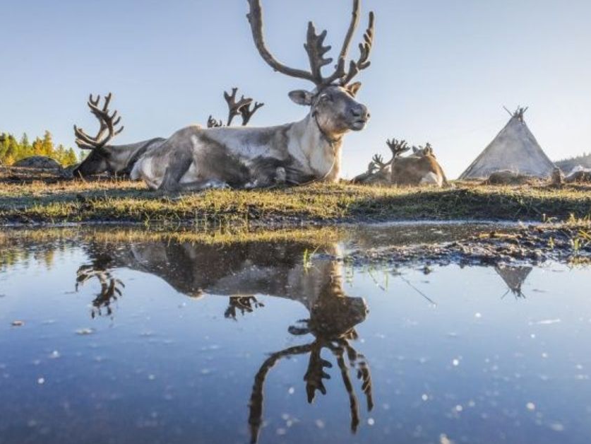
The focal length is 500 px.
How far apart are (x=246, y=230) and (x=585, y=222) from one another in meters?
3.50

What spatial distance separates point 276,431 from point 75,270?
2.36m

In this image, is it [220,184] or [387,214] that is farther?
[220,184]

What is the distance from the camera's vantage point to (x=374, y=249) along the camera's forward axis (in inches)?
153

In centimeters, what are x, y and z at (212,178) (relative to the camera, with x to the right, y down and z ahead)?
(-163, -85, 965)

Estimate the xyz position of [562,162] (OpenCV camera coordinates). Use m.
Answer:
(38.32, -8.47, 71.95)

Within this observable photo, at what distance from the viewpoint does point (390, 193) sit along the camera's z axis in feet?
28.2

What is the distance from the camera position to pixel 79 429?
106 cm

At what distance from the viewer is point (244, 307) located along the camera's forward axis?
2.16m

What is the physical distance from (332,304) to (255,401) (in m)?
1.05

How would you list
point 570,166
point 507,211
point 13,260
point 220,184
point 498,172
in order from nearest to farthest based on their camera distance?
point 13,260, point 507,211, point 220,184, point 498,172, point 570,166

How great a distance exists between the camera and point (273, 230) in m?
5.73

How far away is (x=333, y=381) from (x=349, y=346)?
1.02 feet

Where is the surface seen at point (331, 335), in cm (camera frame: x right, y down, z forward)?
(13, 40, 174)

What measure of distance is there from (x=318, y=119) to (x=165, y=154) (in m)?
3.33

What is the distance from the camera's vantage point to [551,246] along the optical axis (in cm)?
385

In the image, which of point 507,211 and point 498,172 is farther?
point 498,172

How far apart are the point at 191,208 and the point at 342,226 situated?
2146 millimetres

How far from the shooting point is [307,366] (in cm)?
144

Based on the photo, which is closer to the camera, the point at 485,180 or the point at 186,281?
the point at 186,281

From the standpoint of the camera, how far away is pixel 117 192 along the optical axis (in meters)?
9.60

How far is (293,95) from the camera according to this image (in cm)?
909

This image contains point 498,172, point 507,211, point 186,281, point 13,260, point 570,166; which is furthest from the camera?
point 570,166
